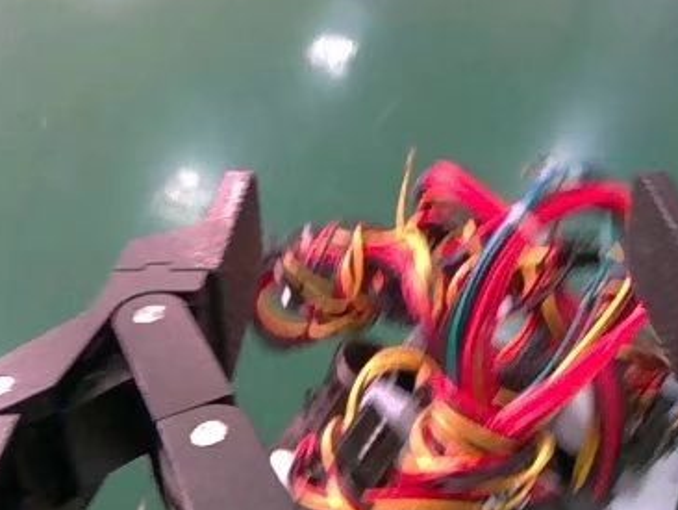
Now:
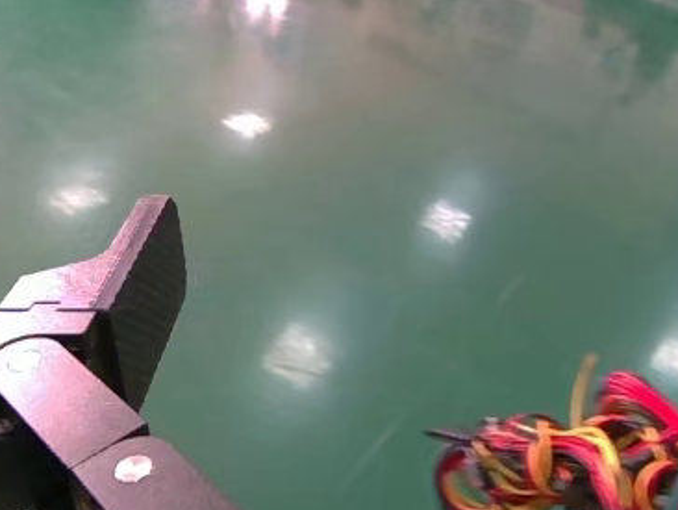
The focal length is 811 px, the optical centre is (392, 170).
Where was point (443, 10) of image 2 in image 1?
out of view
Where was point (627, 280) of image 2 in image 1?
[505, 100]
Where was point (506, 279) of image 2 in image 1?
[385, 104]
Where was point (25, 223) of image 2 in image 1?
out of view
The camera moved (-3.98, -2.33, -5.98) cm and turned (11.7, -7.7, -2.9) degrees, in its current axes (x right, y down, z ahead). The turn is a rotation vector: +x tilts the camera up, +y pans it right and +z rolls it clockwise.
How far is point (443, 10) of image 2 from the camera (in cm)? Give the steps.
Match in image 1: out of view, so can't triangulate
Estimated depth ≈ 401.8 cm
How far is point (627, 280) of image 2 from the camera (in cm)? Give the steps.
Match in image 1: (505, 100)
Lens distortion: small
Without the rotation = (505, 100) rotated by (-11.7, 7.7, 2.9) degrees = (619, 276)
Shift in x = 619 − 627 = -8 px, too small to triangulate
Estimated depth ≈ 237.2 cm
